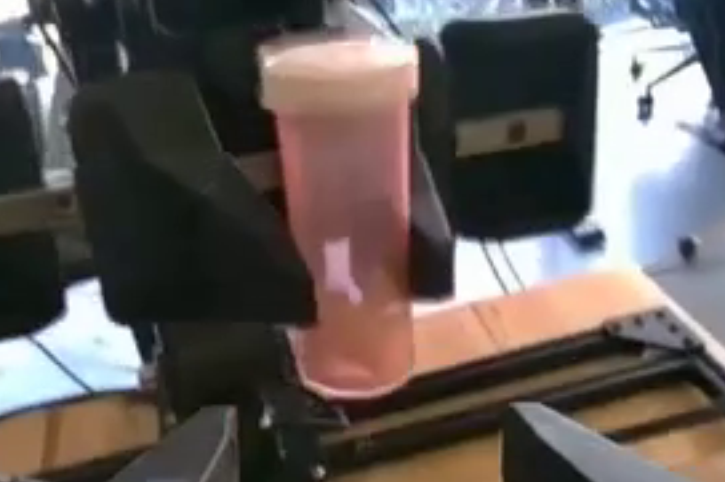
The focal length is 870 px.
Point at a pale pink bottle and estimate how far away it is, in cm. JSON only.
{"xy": [334, 78], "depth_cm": 14.0}
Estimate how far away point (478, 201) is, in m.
0.231
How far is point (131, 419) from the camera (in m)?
0.776
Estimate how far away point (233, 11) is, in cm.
22.1
